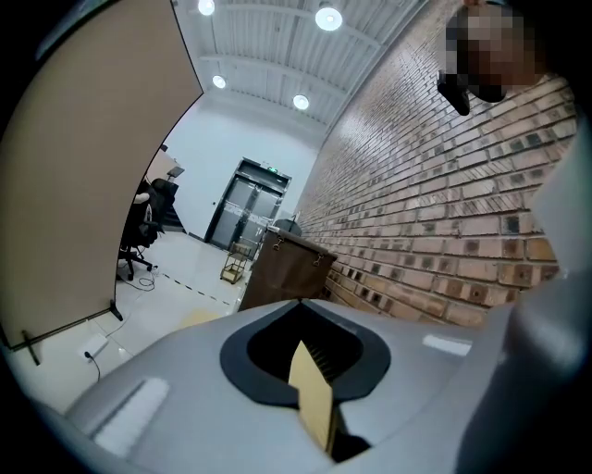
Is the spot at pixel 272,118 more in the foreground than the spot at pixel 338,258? No.
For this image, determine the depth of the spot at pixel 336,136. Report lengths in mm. 2797
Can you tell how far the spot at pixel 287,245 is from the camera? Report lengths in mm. 682
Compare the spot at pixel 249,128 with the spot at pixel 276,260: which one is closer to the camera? spot at pixel 276,260
